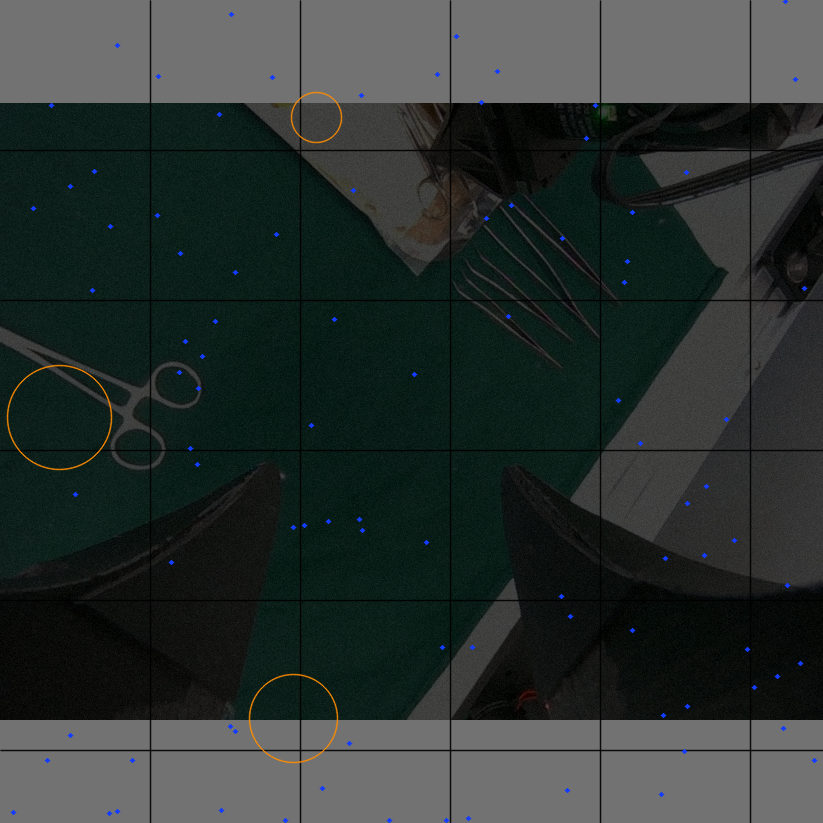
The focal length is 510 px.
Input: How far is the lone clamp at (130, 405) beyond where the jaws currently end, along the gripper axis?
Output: 11.8cm
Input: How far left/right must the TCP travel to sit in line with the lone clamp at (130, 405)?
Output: Left by 16.9cm
